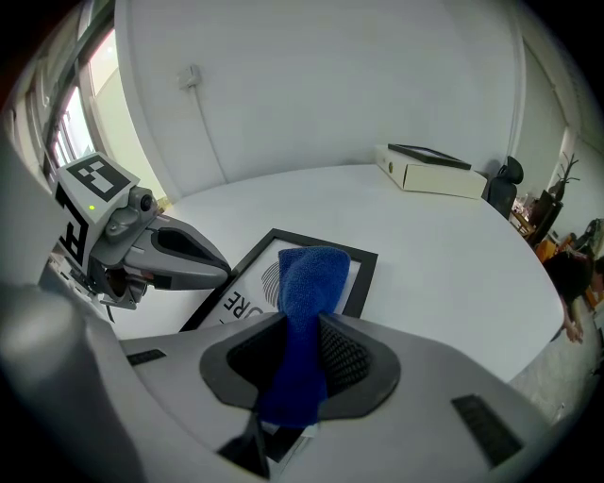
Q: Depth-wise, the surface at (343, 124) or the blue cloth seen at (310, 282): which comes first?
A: blue cloth seen at (310, 282)
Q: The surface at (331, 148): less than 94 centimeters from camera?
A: Yep.
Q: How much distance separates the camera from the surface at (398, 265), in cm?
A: 14.5
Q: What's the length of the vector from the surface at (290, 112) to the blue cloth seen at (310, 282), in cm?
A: 58.6
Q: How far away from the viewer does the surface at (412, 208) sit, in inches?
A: 8.6
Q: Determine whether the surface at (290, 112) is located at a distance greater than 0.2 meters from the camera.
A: Yep.
